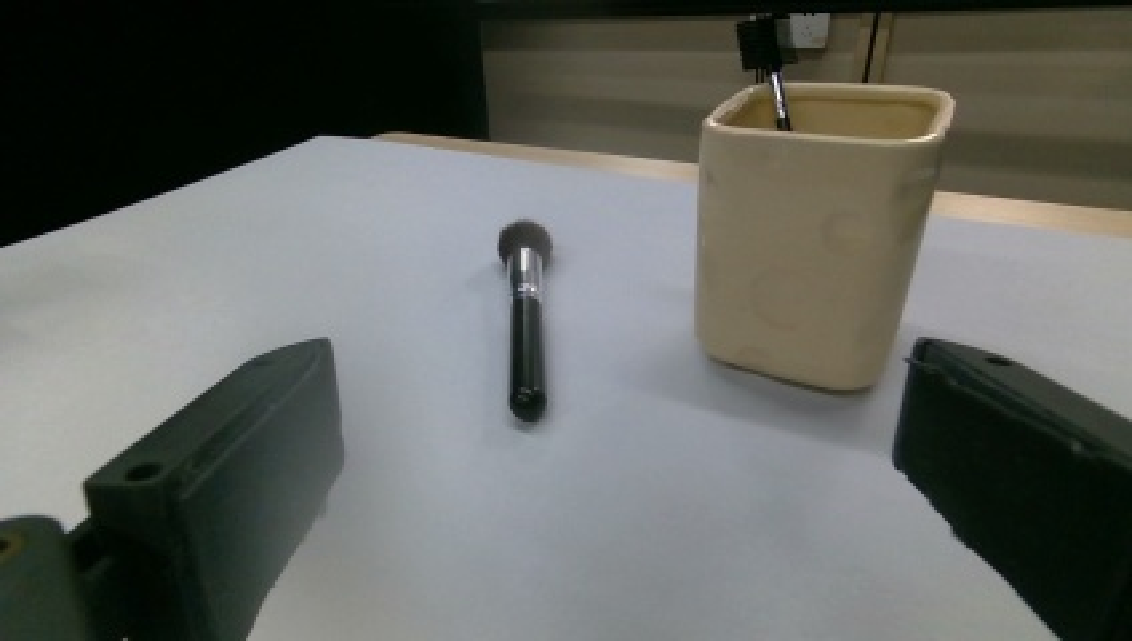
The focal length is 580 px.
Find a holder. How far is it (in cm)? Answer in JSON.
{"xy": [818, 228], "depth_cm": 20.5}
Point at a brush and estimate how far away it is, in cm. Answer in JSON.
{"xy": [524, 316], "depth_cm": 29.0}
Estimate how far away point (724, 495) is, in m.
0.21
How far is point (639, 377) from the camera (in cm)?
26.6
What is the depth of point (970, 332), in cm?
27.4
